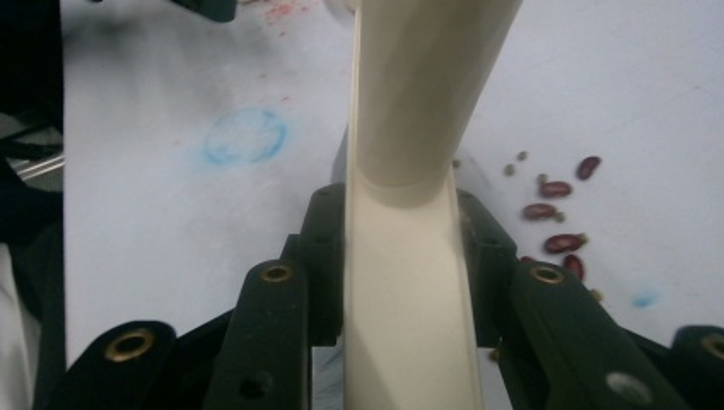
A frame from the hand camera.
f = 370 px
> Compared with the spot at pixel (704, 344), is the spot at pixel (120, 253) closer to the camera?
No
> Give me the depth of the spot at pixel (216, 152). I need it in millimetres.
Its depth is about 213 mm.
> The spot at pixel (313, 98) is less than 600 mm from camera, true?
Yes
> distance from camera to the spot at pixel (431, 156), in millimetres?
That's 88 mm.
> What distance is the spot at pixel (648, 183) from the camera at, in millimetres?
Roughly 177 mm from the viewpoint.
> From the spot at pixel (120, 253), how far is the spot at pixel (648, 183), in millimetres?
Best guess: 260 mm.
